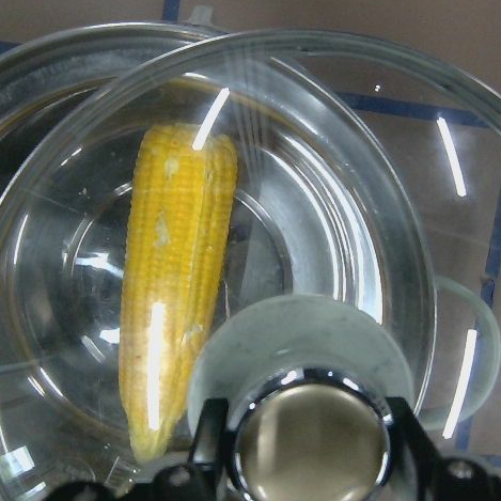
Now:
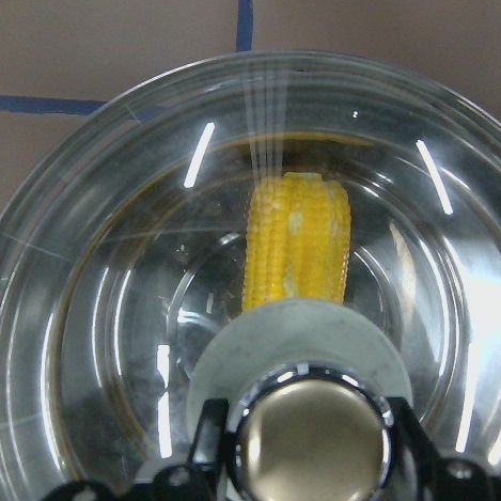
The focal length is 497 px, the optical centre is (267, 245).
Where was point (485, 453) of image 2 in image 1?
hidden
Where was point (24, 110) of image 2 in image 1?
out of view
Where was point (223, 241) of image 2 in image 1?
[121, 190]
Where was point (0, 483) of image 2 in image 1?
out of view
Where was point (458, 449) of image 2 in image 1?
hidden
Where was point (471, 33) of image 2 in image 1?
[401, 5]
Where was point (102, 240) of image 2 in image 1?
out of view
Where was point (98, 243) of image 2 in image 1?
out of view
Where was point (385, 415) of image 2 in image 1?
moved
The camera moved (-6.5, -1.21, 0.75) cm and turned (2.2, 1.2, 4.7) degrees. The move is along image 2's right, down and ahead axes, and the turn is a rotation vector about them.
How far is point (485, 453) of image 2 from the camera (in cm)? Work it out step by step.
In image 1: hidden, so can't triangulate
Estimated depth ≈ 22.0 cm
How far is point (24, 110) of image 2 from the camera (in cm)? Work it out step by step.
In image 1: out of view, so can't triangulate
Estimated depth ≈ 30.9 cm
